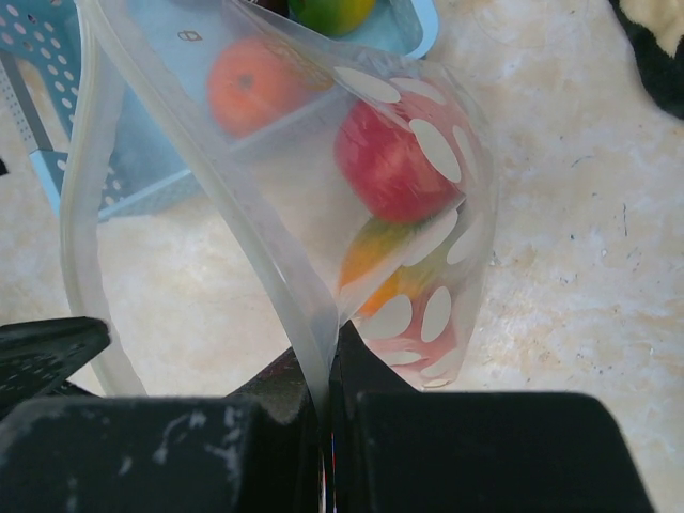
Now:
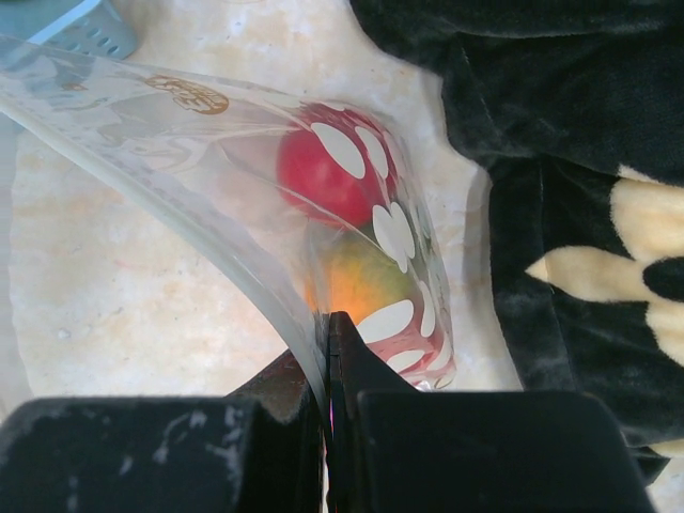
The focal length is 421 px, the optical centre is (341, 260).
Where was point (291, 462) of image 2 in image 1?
on the gripper
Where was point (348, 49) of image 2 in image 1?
[619, 102]
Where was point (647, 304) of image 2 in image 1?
out of view
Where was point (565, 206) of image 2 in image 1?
out of view
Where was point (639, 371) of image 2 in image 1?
out of view
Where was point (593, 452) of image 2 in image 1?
on the gripper
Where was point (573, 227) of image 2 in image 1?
out of view
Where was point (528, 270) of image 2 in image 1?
out of view
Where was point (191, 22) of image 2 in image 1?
[469, 61]
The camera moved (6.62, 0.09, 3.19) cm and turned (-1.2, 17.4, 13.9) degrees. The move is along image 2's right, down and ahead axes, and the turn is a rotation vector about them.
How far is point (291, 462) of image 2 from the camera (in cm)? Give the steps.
Match in image 1: it moves with the camera, so can't triangulate
Depth by eye ≈ 5.0 cm
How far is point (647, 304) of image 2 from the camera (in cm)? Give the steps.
Match in image 1: out of view, so can't triangulate
Depth by eye ≈ 25.2 cm
